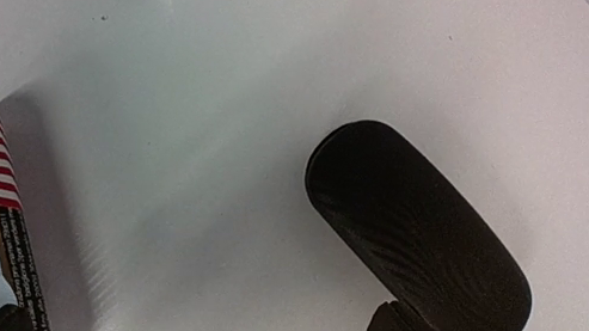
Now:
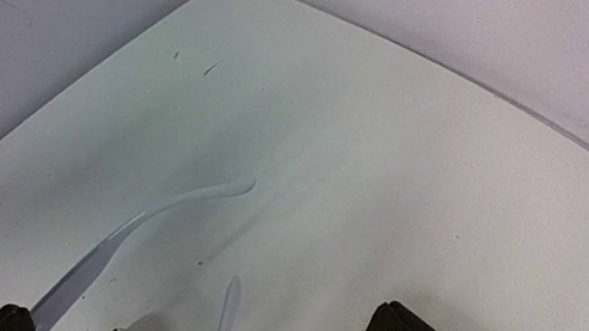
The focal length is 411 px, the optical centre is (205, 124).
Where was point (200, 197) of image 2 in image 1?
out of view
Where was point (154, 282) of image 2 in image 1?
[39, 42]
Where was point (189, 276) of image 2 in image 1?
[86, 34]
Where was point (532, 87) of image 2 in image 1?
out of view
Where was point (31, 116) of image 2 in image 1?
out of view
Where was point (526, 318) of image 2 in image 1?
[525, 161]
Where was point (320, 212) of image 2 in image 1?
out of view
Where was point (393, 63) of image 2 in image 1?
out of view
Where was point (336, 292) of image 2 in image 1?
[289, 71]
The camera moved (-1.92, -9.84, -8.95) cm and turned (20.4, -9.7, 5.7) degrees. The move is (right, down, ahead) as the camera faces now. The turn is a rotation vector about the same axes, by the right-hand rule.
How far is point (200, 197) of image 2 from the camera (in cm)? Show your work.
Match in image 1: out of view, so can't triangulate
Estimated depth: about 41.6 cm
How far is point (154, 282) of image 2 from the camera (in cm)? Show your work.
Match in image 1: (39, 42)
Lens distortion: too large to triangulate
Estimated depth: about 36.6 cm
